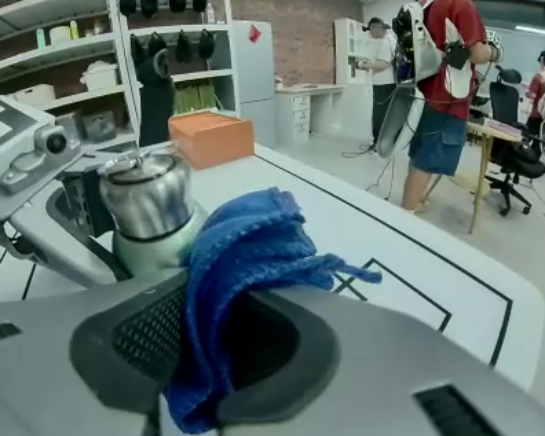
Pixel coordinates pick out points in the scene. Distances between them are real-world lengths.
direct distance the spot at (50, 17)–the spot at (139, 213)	251.0 centimeters
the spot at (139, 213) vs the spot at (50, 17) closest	The spot at (139, 213)
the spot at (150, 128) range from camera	91.9 centimeters
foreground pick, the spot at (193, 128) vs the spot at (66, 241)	The spot at (66, 241)
